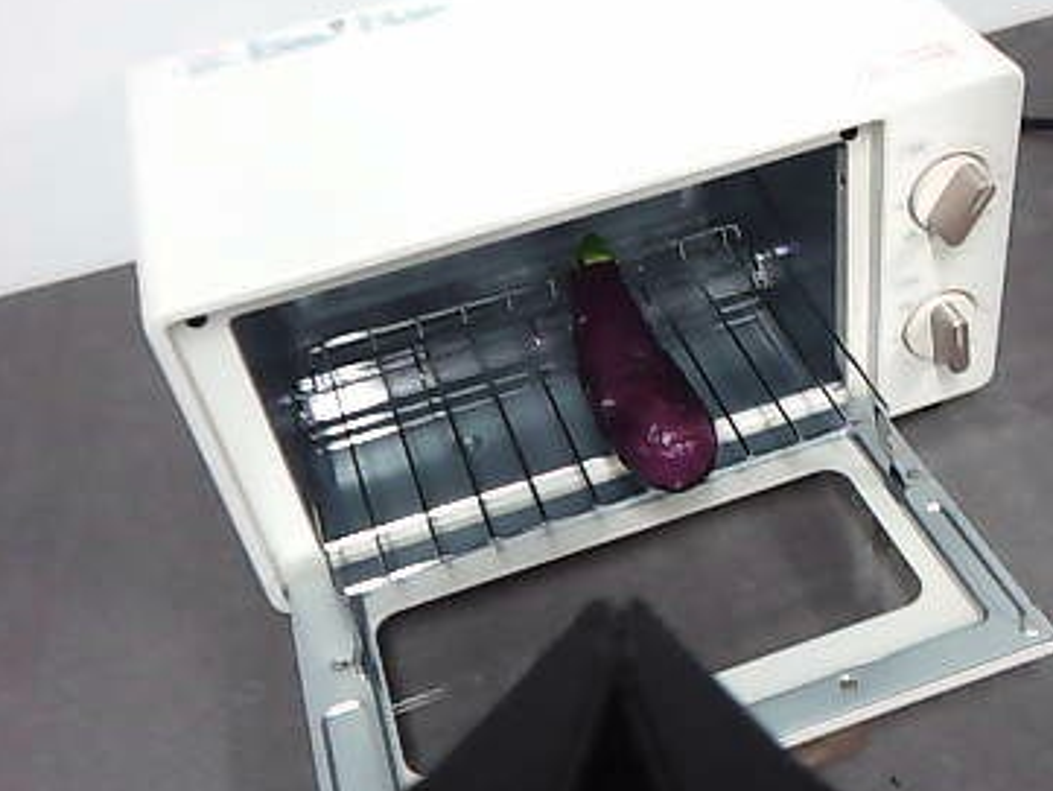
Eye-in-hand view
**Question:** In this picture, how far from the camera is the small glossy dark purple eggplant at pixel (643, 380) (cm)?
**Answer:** 55.5 centimeters

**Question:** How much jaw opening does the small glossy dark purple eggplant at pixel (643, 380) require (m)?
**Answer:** 0.039 meters

